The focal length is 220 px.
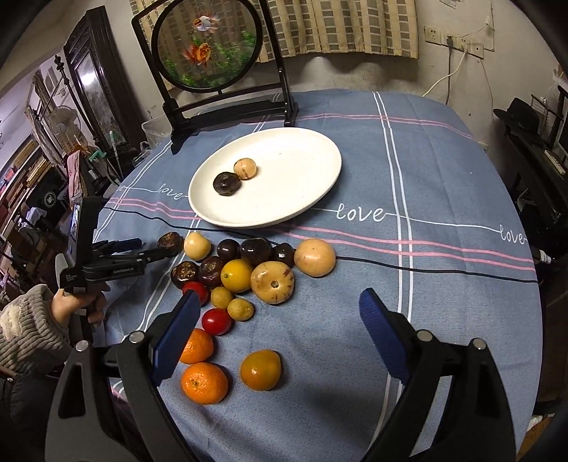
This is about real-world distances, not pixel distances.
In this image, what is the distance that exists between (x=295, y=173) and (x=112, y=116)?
1675 millimetres

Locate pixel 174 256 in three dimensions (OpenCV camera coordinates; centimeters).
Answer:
(-16.4, 3.7, 30.6)

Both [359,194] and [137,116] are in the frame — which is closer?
[359,194]

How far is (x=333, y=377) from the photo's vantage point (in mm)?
168

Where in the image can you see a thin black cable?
(426,271)

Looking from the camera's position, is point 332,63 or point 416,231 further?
point 332,63

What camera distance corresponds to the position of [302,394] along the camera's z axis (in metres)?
0.163

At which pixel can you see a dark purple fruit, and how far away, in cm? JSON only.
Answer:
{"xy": [227, 183], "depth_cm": 33.9}

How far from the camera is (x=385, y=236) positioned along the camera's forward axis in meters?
0.245

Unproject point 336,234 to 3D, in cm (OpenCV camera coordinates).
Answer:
(6.8, 0.2, 26.6)

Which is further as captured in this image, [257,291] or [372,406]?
[257,291]

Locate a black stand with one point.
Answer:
(206, 46)

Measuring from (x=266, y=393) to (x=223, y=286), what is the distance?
12.9 cm

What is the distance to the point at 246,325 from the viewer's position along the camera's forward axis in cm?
22.1

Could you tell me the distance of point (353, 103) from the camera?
46.5 cm

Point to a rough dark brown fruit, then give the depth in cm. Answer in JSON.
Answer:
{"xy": [170, 243], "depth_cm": 30.2}

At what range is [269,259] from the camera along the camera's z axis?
23.7 centimetres

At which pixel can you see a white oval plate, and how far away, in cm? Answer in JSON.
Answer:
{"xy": [269, 220], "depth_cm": 26.2}

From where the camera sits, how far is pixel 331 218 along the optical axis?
286 mm

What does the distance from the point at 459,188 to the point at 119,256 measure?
0.487m

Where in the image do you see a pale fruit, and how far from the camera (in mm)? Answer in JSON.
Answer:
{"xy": [245, 168], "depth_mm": 352}

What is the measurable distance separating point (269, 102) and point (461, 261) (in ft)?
1.683

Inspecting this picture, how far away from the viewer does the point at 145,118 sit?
133.1cm
